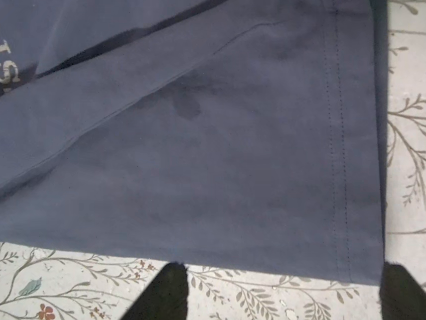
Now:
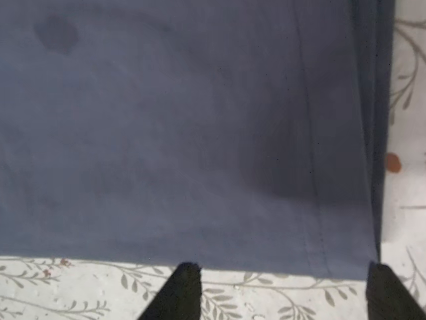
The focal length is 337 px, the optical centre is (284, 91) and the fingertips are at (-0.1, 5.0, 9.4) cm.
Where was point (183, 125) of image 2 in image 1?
[258, 176]
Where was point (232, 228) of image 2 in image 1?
[286, 246]
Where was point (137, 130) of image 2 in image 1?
[225, 176]
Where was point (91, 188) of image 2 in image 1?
[188, 212]
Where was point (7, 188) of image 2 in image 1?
[127, 204]
